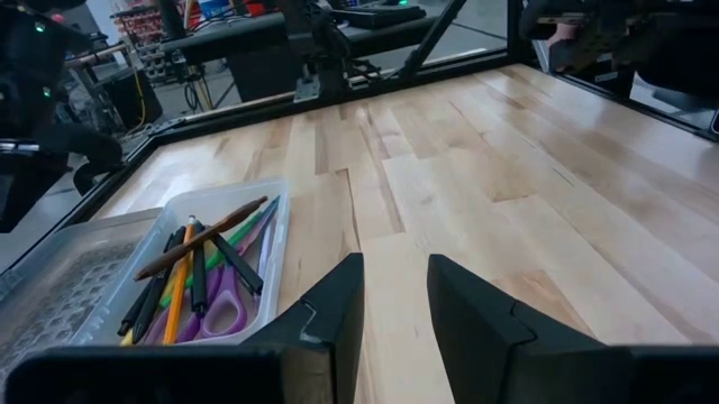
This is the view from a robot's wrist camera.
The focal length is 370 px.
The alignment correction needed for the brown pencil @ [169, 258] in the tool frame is 0.186 m left and 0.101 m down.
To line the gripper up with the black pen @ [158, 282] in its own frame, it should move 0.188 m left and 0.114 m down.
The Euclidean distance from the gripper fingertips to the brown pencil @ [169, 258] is 0.286 m.
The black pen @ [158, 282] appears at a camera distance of 0.314 m.
